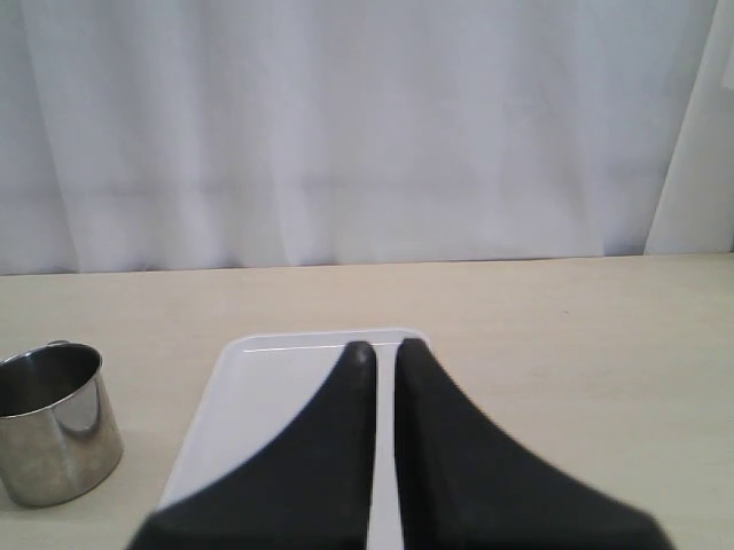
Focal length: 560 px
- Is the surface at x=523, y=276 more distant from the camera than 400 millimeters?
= Yes
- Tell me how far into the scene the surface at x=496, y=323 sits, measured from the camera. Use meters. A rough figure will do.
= 0.59
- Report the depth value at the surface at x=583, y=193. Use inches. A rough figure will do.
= 28
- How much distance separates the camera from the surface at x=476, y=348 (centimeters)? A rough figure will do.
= 55
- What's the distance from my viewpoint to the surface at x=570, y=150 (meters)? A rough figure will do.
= 0.68
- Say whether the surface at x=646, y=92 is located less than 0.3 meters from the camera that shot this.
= No
